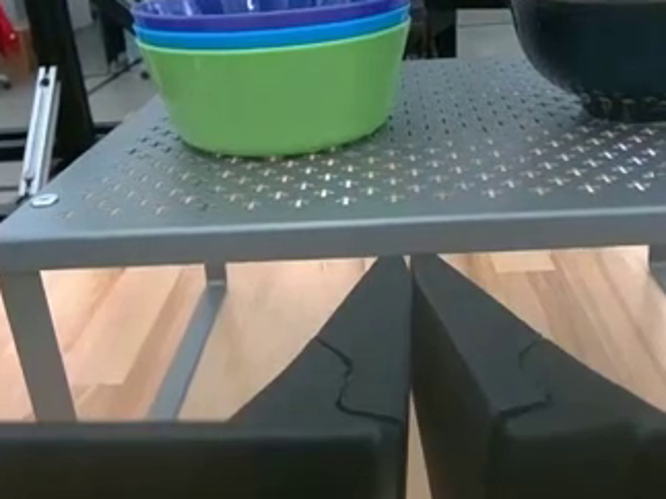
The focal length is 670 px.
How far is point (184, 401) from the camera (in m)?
0.37
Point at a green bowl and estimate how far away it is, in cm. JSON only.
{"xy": [281, 97], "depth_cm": 24.8}
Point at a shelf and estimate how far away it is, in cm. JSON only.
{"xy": [520, 174], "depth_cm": 23.3}
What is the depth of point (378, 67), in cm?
26.7
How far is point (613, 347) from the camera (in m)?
0.38
